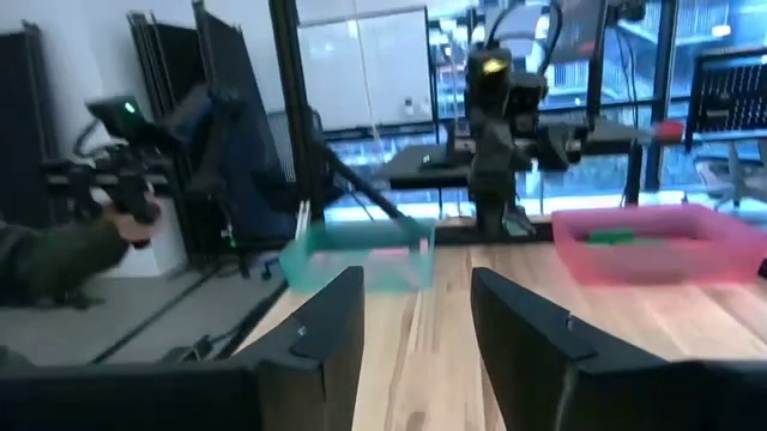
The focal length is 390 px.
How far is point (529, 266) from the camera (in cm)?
66.3
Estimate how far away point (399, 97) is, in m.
3.197
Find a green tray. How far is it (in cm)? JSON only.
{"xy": [374, 246], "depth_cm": 77.7}
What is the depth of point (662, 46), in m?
3.244
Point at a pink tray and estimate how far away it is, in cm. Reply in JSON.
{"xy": [710, 250], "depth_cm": 53.5}
